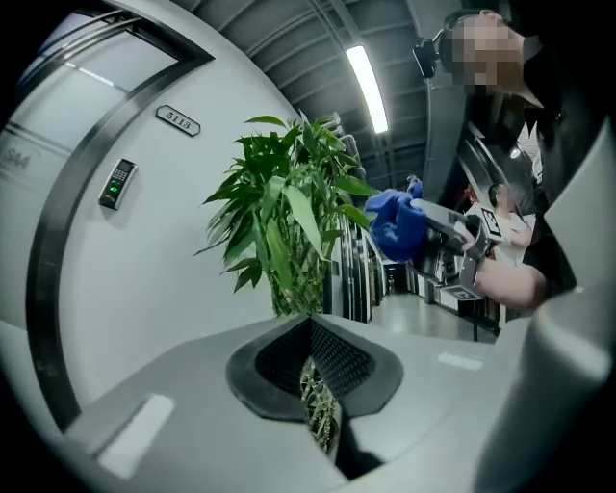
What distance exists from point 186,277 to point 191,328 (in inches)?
8.08

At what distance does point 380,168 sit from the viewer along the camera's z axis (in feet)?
8.36

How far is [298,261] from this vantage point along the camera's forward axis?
0.43 meters

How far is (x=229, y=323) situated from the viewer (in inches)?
22.73

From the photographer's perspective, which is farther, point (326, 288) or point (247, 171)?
point (326, 288)

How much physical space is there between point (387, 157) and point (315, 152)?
2.72 meters

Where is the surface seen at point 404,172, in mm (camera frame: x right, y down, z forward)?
(2036, -1495, 2541)

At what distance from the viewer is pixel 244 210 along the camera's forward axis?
361 millimetres

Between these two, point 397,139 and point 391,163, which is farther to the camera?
point 391,163

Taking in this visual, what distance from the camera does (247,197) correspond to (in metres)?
0.41

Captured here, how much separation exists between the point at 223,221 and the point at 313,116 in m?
2.28

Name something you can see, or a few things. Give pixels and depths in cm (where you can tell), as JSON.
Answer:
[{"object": "plant", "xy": [285, 208]}, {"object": "cloth", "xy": [397, 223], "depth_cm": 18.7}]

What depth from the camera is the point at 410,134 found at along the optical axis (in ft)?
5.71

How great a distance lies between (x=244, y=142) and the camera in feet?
1.23

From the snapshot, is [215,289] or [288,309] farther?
[215,289]

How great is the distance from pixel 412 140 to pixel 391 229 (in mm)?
2897

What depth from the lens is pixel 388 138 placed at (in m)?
1.89

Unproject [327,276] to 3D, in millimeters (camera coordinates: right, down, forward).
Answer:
(229, 378, 1628)
